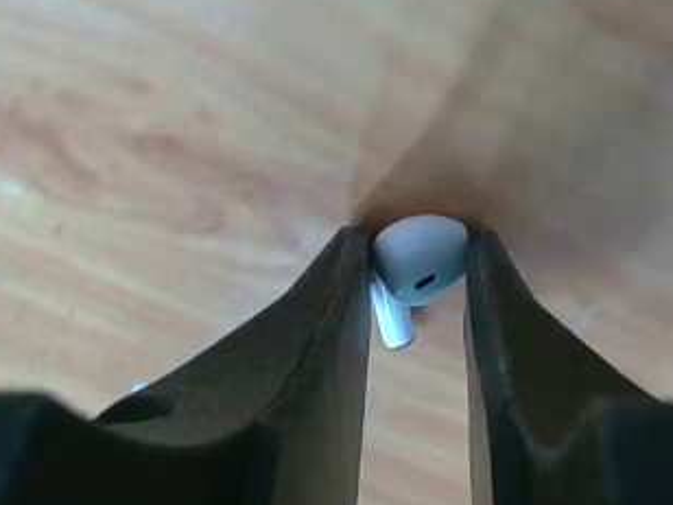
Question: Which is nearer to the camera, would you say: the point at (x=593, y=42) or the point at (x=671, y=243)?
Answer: point at (x=593, y=42)

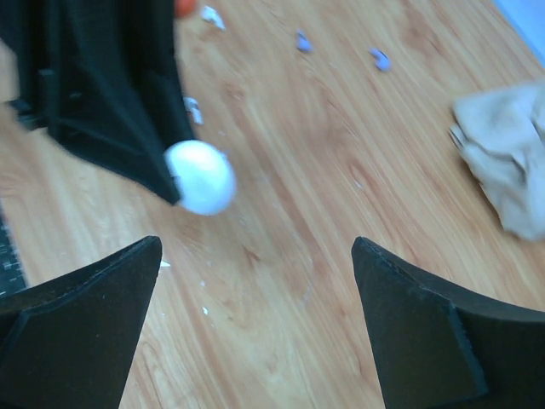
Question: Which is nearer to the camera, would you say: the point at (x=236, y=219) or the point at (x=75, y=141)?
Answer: point at (x=75, y=141)

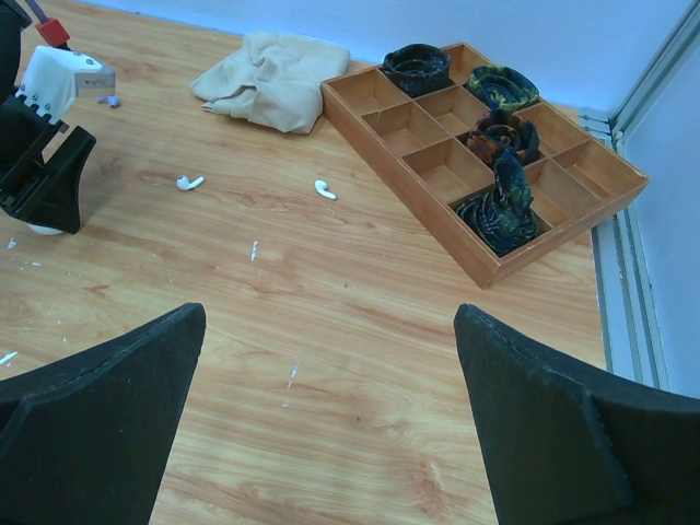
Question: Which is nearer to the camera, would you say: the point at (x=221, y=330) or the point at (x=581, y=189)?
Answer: point at (x=221, y=330)

